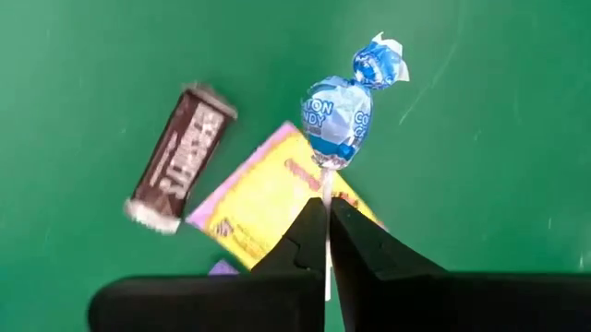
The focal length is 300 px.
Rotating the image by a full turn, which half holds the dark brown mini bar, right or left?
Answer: left
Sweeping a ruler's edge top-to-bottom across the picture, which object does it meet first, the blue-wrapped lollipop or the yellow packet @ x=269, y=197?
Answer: the blue-wrapped lollipop
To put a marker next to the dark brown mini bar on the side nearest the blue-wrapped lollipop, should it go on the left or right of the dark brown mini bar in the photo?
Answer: right
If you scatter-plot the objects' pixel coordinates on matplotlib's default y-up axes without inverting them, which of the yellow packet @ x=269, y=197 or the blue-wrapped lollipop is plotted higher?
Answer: the yellow packet
